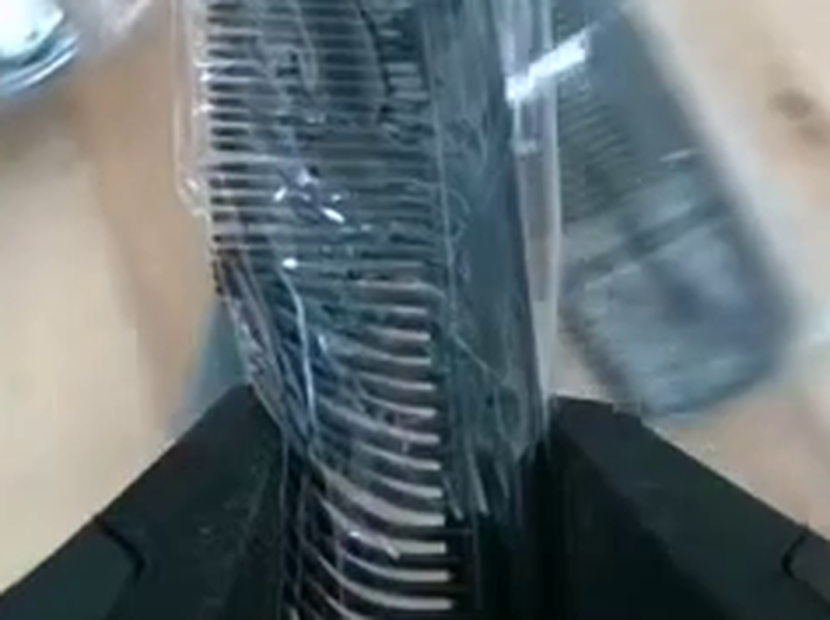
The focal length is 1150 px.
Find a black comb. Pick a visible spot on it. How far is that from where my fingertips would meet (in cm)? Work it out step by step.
Where the fingertips would meet: pixel (414, 431), depth ≈ 10.9 cm
Black comb: pixel (362, 183), depth ≈ 10.0 cm
Forward = object depth - fingertip depth = 10.0 - 10.9 = -0.9 cm
Right of the fingertips ≈ -0.5 cm
Down from the fingertips ≈ -2.3 cm
Distance = sqrt(forward^2 + right^2 + down^2) = sqrt((-0.9)^2 + (-0.5)^2 + (-2.3)^2) = 2.5 cm
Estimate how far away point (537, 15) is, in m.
0.18
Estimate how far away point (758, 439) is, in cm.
14.7
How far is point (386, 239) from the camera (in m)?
0.10
